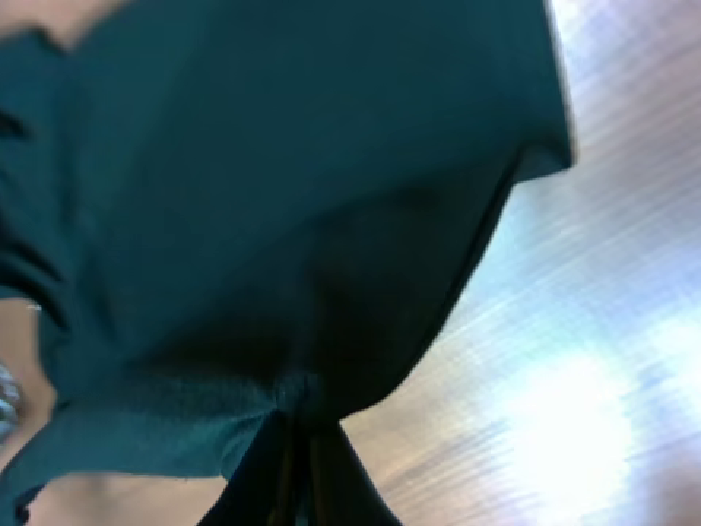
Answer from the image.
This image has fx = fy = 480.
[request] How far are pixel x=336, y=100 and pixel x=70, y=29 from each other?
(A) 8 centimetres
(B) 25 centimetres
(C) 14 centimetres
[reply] (B)
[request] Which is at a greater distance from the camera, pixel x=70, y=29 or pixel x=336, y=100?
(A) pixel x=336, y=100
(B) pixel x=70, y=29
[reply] (B)
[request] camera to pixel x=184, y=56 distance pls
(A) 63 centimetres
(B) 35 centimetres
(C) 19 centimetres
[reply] (B)
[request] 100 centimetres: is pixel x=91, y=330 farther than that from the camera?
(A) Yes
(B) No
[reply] (B)
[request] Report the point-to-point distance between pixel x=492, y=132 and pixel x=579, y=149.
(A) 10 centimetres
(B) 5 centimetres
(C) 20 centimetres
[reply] (B)
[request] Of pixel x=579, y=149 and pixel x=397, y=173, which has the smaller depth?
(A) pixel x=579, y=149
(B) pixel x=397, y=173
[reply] (A)
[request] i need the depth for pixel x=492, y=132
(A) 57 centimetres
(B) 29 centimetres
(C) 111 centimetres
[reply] (B)
